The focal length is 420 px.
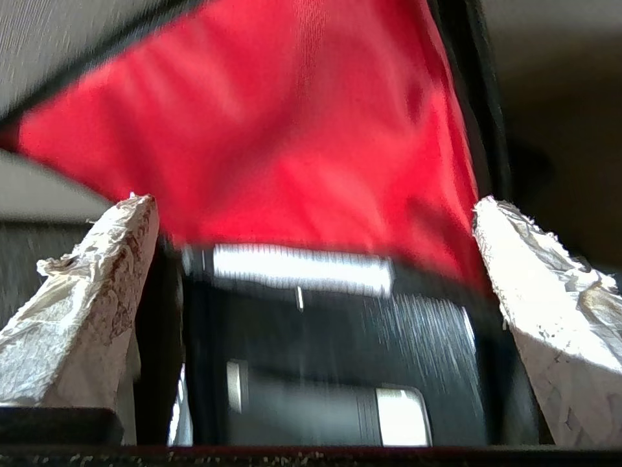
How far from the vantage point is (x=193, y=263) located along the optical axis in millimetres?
387

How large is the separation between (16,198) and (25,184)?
0.065 metres

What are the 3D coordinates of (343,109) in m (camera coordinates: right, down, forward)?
(0.014, -0.053, 0.182)

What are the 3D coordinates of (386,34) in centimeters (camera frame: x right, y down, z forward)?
(2.5, -6.7, 14.3)

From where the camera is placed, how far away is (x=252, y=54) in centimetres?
17.2

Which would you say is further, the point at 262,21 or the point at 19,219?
the point at 19,219

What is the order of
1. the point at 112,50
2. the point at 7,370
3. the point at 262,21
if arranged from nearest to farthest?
the point at 7,370 → the point at 262,21 → the point at 112,50

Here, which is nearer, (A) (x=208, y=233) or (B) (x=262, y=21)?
(B) (x=262, y=21)

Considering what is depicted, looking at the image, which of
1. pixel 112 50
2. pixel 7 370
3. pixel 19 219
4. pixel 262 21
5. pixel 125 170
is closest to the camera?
pixel 7 370

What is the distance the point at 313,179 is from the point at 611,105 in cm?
23.8

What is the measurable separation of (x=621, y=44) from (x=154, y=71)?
0.267 meters

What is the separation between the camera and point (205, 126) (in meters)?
0.224

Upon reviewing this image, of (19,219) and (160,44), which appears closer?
(160,44)

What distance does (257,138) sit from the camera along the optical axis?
0.220 meters

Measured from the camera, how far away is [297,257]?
1.002ft

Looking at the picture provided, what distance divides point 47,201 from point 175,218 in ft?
0.918

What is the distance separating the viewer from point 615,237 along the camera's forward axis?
31.3 centimetres

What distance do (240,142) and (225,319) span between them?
0.202m

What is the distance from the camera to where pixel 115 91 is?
8.52 inches

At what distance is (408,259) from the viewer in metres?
0.240

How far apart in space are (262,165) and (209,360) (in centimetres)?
22.7

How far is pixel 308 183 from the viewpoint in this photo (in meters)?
0.238

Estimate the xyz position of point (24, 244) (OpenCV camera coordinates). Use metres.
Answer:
(-0.393, 0.016, 0.545)
